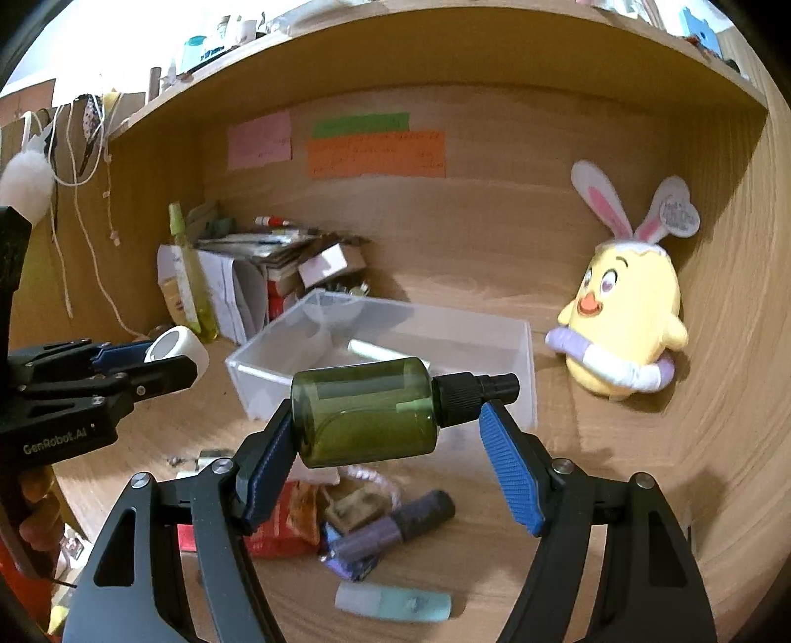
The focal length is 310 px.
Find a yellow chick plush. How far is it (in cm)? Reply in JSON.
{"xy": [619, 324], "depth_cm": 23.6}
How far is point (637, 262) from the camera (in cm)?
22.8
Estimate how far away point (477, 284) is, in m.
0.423
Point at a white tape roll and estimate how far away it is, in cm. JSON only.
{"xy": [179, 340], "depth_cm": 14.8}
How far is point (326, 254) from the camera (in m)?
0.398
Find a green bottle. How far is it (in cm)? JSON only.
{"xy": [374, 411], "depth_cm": 10.4}
